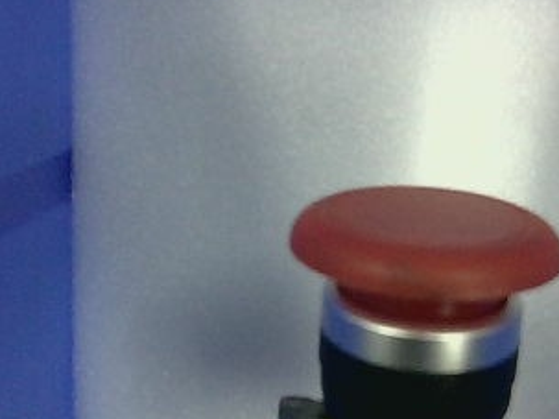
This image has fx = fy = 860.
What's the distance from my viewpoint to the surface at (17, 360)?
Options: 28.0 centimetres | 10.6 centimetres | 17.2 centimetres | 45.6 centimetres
17.2 centimetres

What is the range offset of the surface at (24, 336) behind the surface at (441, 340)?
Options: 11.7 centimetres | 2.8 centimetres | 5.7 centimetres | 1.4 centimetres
5.7 centimetres

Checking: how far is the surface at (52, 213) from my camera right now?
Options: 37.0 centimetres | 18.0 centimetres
18.0 centimetres

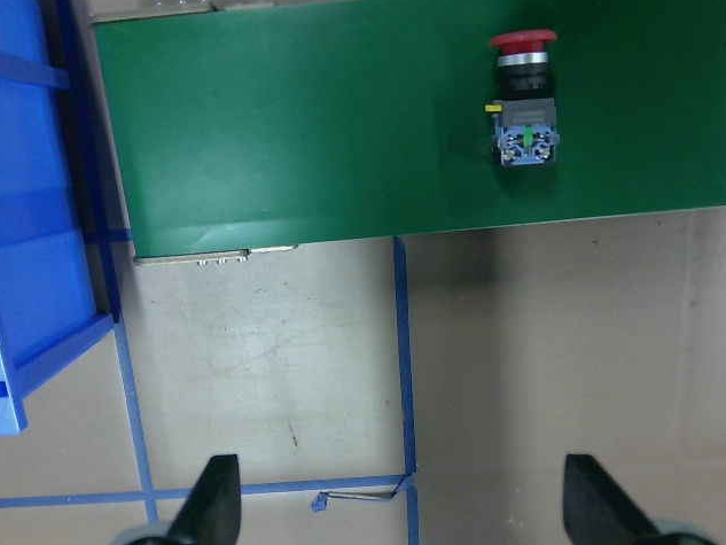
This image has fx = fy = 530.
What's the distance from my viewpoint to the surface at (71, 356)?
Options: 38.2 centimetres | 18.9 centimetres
38.2 centimetres

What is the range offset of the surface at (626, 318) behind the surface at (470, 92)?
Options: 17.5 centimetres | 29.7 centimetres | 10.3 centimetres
10.3 centimetres

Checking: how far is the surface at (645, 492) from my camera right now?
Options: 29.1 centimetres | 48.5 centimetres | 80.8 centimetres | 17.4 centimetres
48.5 centimetres

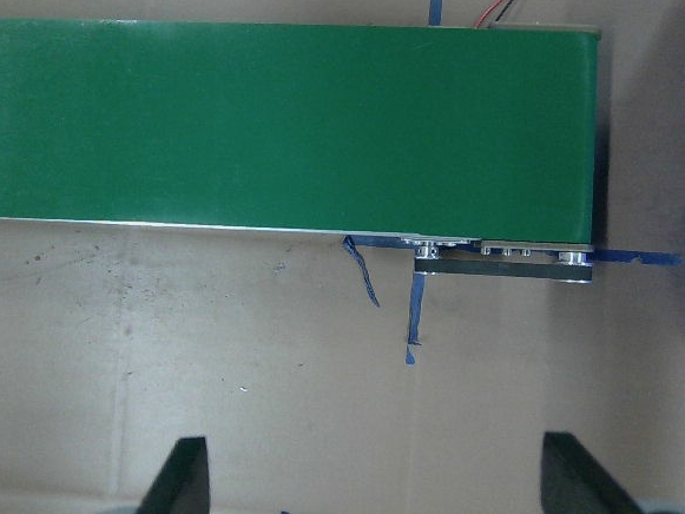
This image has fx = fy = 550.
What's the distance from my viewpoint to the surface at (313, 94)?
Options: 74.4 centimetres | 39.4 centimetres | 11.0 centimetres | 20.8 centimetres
39.4 centimetres

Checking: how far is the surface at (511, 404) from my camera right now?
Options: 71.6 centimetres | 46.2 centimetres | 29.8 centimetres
46.2 centimetres

